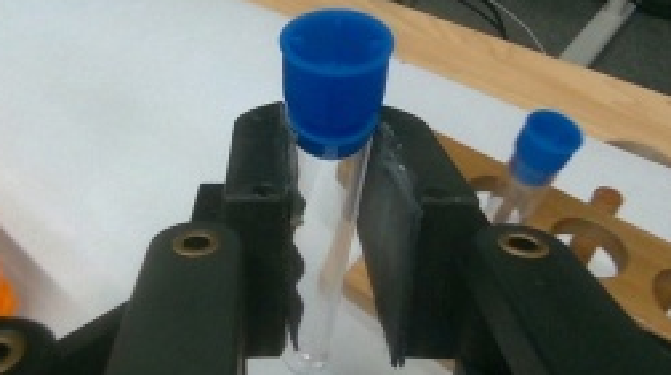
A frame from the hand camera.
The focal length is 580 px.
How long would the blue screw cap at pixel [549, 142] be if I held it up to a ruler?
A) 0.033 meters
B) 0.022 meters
B)
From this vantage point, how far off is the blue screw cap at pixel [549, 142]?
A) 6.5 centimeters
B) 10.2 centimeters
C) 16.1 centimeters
C)
